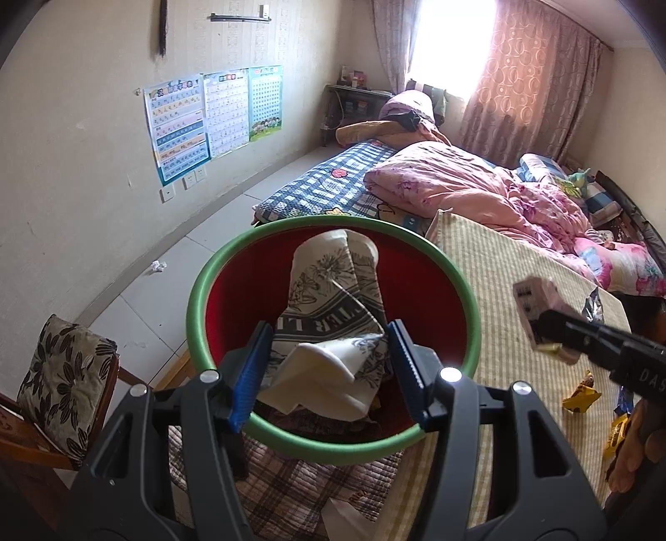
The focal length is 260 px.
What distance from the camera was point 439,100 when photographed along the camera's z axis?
2065mm

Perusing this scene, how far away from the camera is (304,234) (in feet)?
0.894

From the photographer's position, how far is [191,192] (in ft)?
4.507

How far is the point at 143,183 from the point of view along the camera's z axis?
1022mm

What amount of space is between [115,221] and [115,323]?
20.43 inches

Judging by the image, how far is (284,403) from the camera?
9.8 cm

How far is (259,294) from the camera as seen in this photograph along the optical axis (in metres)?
0.270

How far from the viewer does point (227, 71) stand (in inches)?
44.92

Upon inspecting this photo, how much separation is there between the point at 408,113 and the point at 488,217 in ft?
3.292

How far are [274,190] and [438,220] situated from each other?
65.46 inches

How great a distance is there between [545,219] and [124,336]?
2189 mm

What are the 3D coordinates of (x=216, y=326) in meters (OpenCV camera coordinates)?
(-0.096, 0.055, 0.195)

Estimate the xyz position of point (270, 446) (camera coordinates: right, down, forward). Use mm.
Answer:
(-34, 104, 114)

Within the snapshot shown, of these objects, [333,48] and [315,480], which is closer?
[315,480]

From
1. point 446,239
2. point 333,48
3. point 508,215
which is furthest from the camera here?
point 333,48

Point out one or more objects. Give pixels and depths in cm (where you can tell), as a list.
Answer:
- crumpled printed paper bag (333, 316): 10.5 cm
- silvery wrapper (593, 306)
- striped mat (499, 266): 31.9 cm

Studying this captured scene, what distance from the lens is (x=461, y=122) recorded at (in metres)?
2.123
